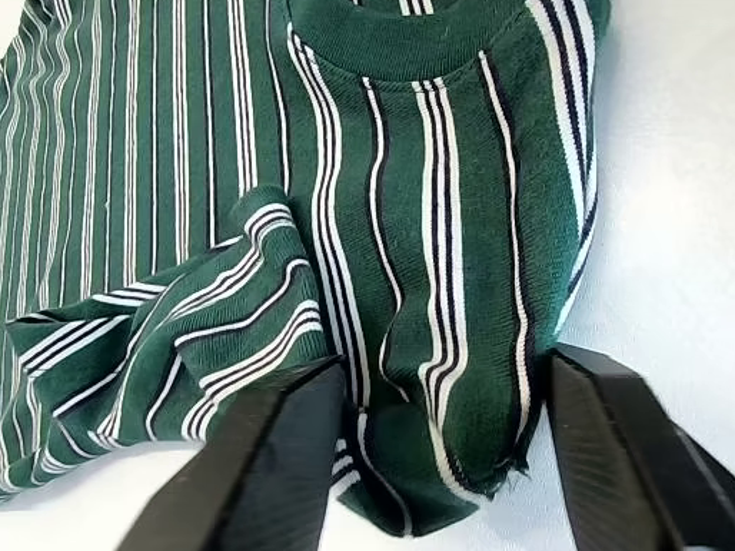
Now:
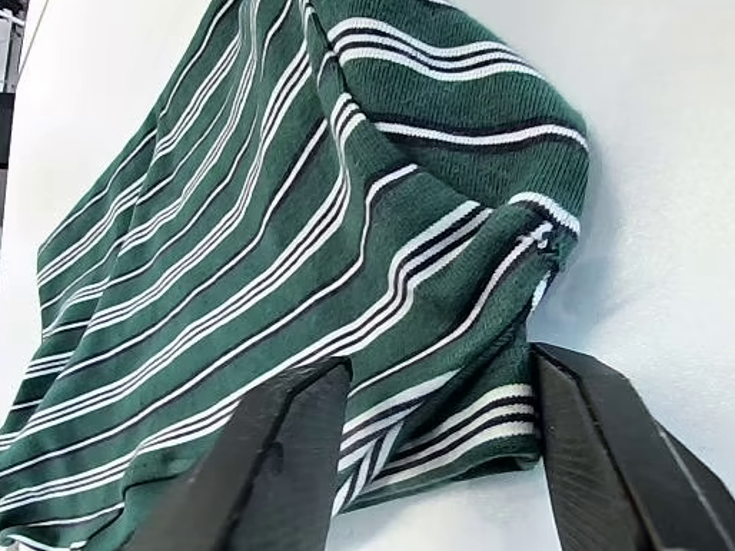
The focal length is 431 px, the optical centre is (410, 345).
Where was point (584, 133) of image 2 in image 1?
moved
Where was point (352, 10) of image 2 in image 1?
out of view
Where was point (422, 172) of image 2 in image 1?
moved
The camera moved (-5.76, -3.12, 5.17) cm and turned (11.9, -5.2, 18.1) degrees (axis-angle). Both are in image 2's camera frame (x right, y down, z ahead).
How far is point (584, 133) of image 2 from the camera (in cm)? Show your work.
In image 1: it moved, so can't triangulate
Depth ≈ 10.4 cm
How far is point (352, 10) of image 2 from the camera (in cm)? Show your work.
In image 1: out of view, so can't triangulate
Depth ≈ 12.7 cm
